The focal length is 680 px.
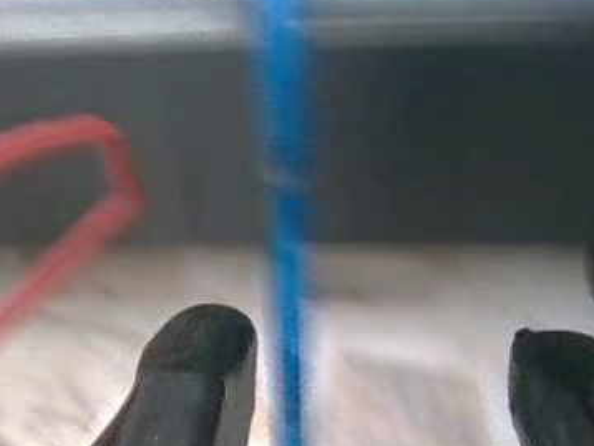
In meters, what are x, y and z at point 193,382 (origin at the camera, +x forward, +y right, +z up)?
(0.071, -0.011, -0.017)

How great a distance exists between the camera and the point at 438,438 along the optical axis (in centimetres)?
92.6

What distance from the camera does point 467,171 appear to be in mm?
826

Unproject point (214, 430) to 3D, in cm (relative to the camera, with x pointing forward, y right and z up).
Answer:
(6.5, -0.8, -2.0)

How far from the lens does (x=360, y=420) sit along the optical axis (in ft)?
3.12

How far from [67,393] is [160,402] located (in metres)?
1.01

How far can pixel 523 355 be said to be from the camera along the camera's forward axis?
9.0 centimetres

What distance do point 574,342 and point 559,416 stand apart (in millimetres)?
13

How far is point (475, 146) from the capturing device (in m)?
0.80

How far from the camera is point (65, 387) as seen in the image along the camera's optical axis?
3.282ft

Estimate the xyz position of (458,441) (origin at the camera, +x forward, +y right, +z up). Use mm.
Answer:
(921, 229, -310)

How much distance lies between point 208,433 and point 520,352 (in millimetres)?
49

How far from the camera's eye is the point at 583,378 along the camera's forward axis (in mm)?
74

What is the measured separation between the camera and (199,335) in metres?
0.09

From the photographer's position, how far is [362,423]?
0.95 m
